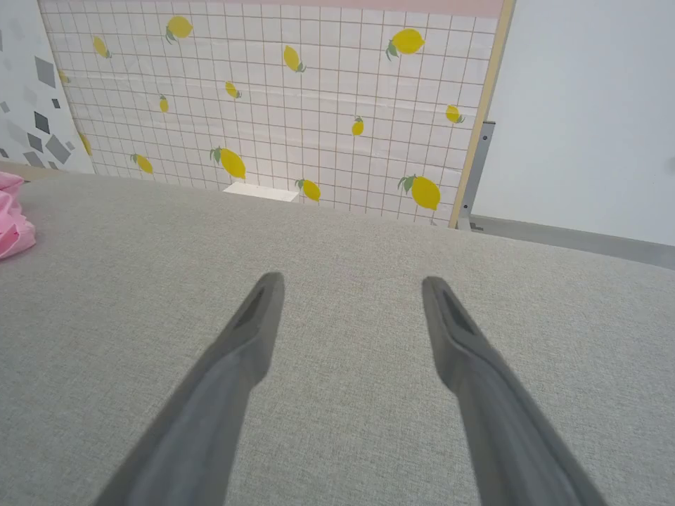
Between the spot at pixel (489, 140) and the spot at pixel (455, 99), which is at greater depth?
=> The spot at pixel (489, 140), I'd say.
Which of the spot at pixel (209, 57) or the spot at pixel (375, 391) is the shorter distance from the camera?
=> The spot at pixel (375, 391) sits closer.
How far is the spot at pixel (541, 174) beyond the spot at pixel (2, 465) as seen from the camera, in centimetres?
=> The spot at pixel (541, 174) is 82.2 centimeters farther back.
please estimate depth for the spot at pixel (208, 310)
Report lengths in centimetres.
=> 30.7 centimeters.
